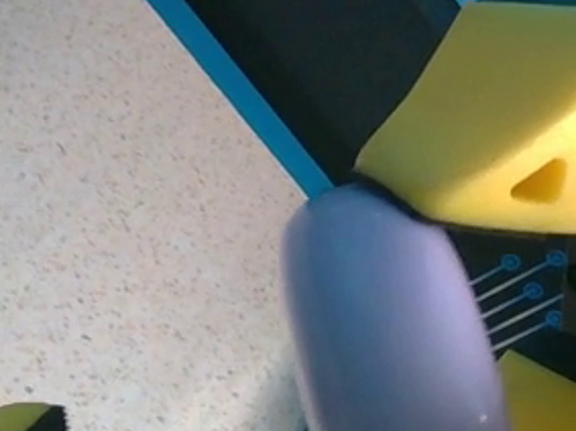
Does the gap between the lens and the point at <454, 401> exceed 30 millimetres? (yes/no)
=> yes
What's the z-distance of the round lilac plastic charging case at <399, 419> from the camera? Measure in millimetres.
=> About 80 millimetres from the camera.
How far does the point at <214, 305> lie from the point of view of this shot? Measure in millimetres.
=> Somewhere near 564 millimetres.
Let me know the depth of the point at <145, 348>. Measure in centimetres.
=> Close to 50 centimetres.
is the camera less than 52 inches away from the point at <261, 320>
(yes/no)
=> yes
